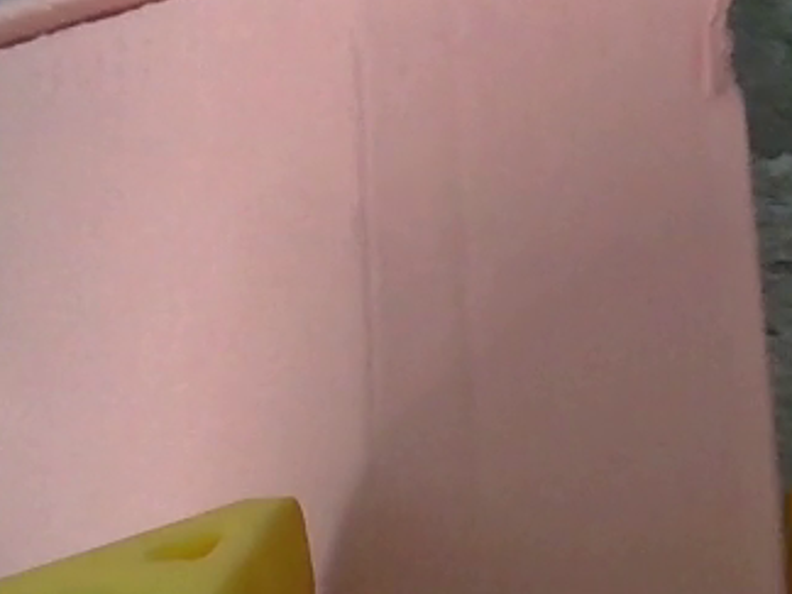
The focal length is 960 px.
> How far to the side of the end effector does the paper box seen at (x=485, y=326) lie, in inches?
left by 0.2
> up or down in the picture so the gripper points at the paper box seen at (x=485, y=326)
up
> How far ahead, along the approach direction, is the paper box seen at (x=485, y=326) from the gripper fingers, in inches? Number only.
0.5
